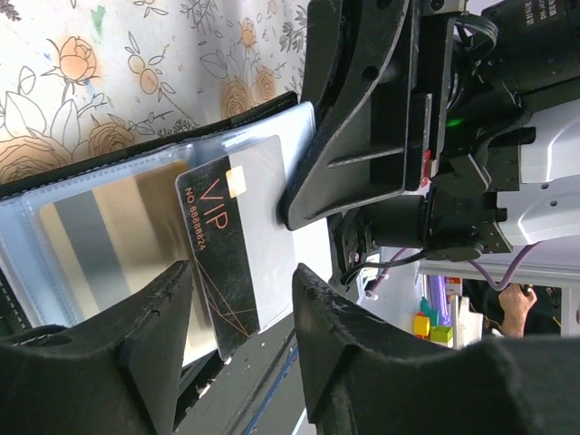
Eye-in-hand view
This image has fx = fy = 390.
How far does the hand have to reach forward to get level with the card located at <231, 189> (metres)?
0.026
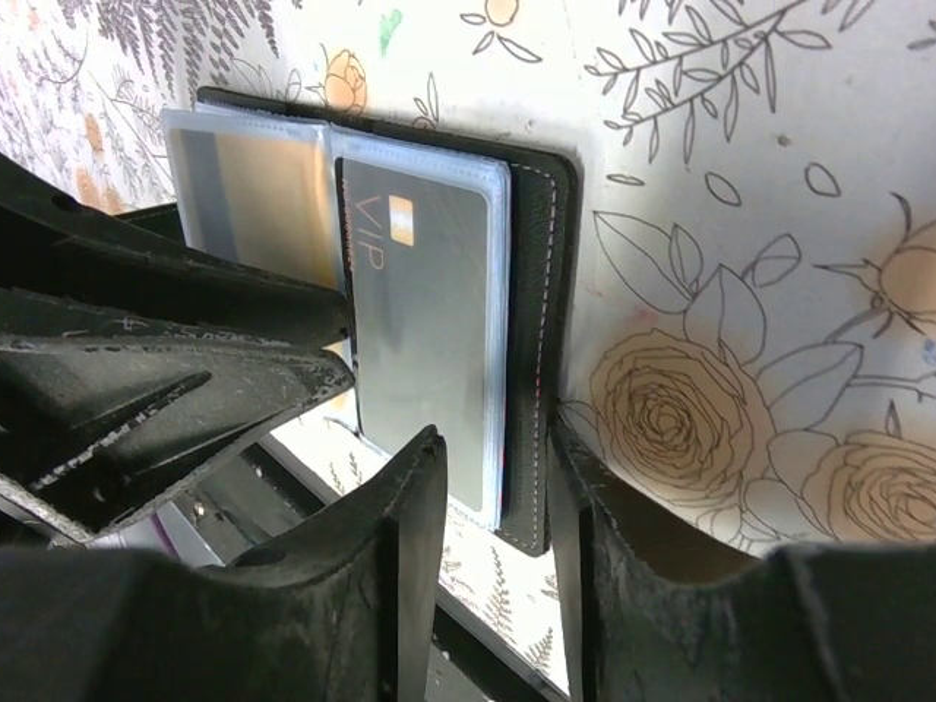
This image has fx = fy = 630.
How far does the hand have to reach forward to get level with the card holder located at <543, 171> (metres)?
0.026
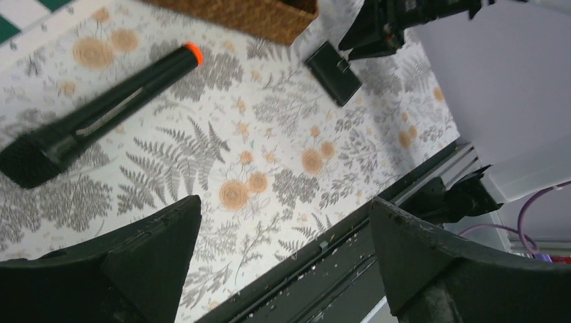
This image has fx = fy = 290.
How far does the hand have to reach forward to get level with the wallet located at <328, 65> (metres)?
0.386
